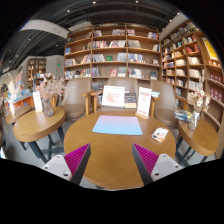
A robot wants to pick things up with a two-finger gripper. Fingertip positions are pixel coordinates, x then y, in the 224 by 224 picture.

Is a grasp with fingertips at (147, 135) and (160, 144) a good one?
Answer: No

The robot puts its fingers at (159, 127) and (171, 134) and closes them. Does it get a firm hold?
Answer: No

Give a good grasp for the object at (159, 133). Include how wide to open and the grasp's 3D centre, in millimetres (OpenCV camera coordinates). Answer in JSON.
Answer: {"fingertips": [[151, 133], [165, 139]], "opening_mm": 84, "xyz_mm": [232, 126, 384]}

